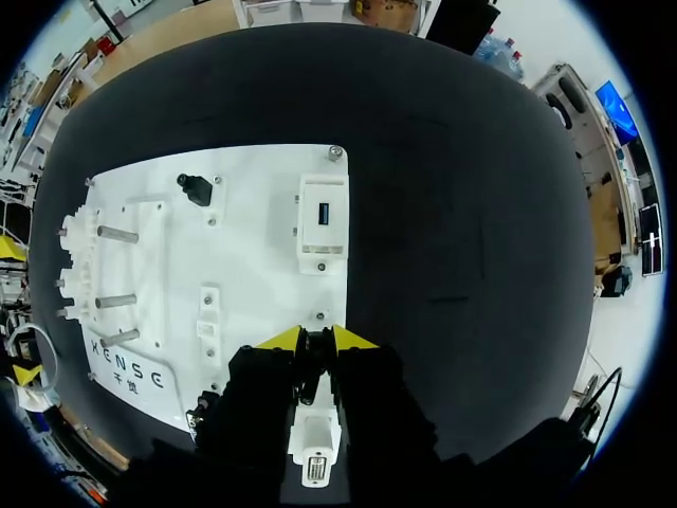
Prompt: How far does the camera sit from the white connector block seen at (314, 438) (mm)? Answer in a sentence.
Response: It's about 95mm away.

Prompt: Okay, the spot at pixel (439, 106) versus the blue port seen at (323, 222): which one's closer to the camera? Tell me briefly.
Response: Closer: the blue port seen at (323, 222)

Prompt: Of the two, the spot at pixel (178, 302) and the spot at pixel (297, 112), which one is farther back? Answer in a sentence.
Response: I'd go with the spot at pixel (297, 112).

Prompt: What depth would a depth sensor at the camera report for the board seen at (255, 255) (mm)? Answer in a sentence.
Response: It's 139mm away.

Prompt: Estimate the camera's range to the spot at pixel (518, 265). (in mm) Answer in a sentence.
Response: It's 157mm away.

